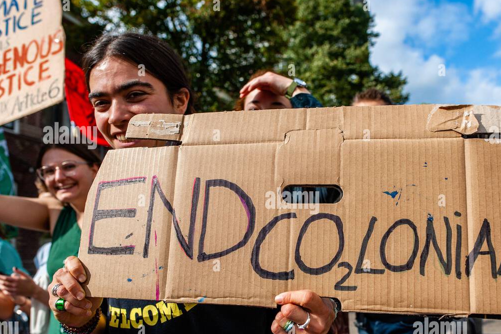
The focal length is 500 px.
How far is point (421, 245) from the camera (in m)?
0.707
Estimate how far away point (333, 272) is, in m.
0.718
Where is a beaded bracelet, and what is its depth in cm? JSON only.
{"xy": [84, 328], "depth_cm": 87.9}
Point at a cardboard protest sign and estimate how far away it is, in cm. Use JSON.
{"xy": [361, 242], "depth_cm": 71.6}
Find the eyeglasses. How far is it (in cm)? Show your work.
Location: (62, 166)
Opposite edges: (37, 175), (88, 162)
Apparent size = √((88 - 37)² + (175 - 162)²) = 53 px
Actual size ≈ 14.1 cm
Distance from the camera = focal length × actual size / apparent size = 500 × 14.1 / 53 = 133.0 cm
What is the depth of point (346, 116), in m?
0.759
